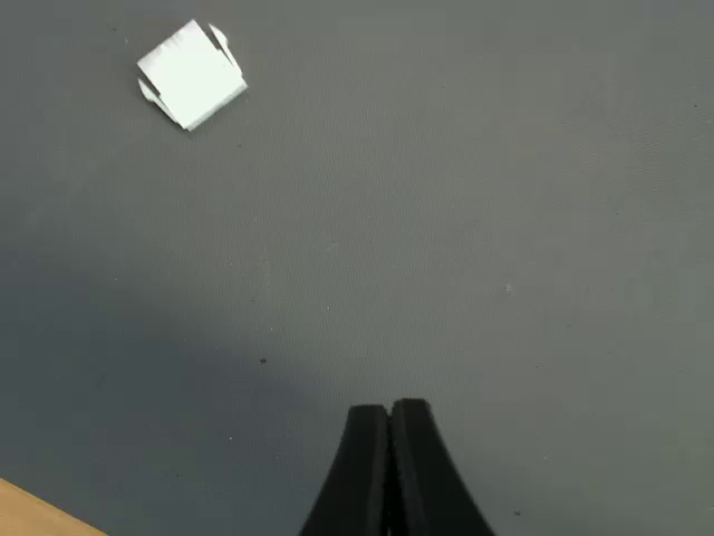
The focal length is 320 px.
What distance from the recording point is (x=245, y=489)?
0.469 feet
